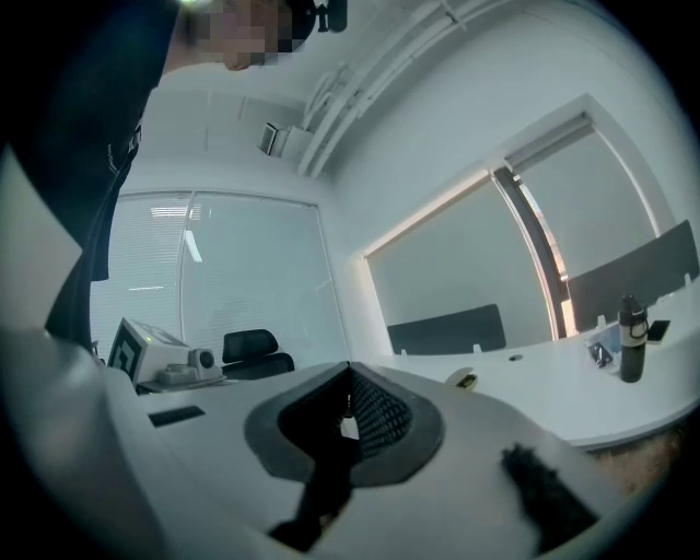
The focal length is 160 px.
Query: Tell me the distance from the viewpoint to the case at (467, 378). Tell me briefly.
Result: The camera is separated from the case at (467, 378) by 0.501 metres.
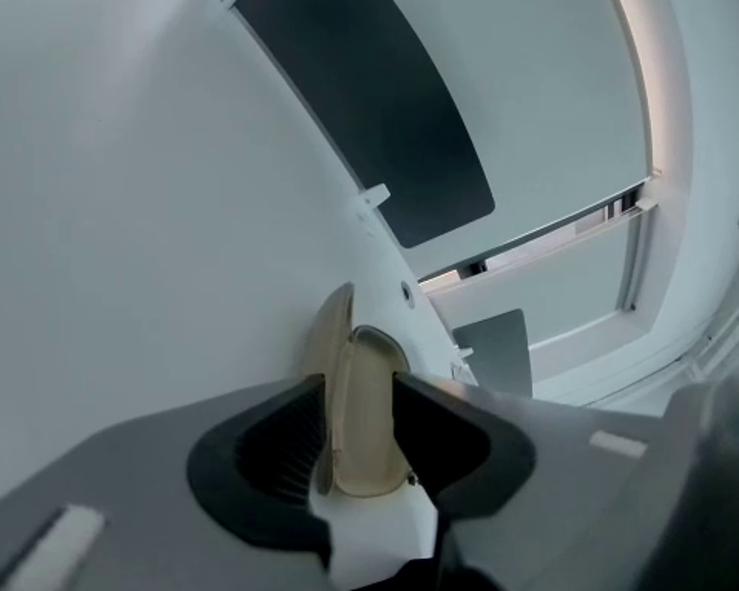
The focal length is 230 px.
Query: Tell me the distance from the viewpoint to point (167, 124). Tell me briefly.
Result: The camera is separated from point (167, 124) by 0.125 metres.
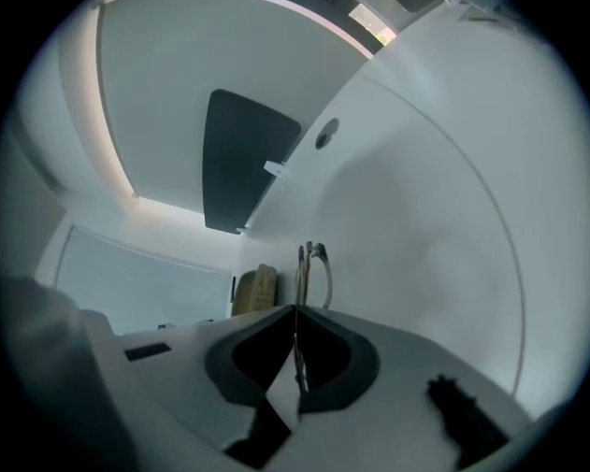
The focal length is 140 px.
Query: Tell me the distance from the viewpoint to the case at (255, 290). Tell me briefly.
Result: The camera is separated from the case at (255, 290) by 0.194 metres.
